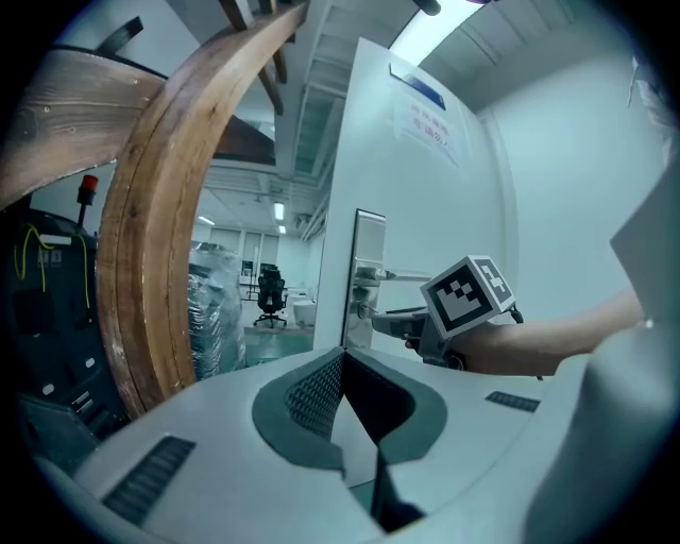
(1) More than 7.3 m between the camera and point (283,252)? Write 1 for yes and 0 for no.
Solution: 0
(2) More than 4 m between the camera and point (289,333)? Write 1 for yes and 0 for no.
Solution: 0
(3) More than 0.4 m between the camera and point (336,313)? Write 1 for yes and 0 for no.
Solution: 0
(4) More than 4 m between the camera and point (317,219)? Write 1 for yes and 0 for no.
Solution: 0
